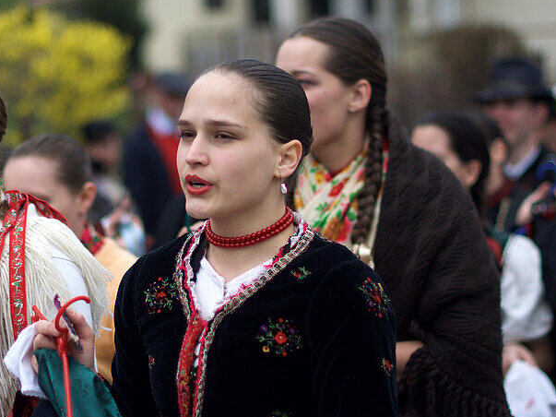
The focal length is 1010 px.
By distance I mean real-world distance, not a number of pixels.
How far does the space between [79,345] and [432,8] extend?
48.1 feet

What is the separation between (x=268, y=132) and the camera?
7.62 ft

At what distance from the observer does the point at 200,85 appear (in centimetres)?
231

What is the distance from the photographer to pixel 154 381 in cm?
237

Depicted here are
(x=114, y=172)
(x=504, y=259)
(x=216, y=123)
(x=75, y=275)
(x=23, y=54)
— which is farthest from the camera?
(x=23, y=54)

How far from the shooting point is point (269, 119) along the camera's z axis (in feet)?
7.61

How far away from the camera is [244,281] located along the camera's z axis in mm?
2327

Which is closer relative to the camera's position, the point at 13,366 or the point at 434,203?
the point at 13,366

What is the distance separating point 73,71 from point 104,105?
90 cm

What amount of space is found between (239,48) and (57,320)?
1708 cm

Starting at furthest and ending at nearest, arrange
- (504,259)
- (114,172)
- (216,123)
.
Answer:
(114,172) → (504,259) → (216,123)

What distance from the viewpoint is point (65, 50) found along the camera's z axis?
13799 mm

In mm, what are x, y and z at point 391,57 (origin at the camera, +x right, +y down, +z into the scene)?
(1862, -2488, 16828)

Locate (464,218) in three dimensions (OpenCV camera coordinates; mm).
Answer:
(555, 28, 3084)

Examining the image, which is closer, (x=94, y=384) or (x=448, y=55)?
(x=94, y=384)

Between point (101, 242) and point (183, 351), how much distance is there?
1.68 meters

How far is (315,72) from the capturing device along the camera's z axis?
314 cm

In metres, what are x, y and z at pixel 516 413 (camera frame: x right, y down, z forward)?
(0.88, 0.76, 3.85)

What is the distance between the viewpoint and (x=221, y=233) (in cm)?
238

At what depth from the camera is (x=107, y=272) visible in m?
2.96

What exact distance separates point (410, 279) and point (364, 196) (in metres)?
0.30

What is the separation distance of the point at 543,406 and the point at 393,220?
1235 mm

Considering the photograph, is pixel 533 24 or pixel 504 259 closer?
pixel 504 259
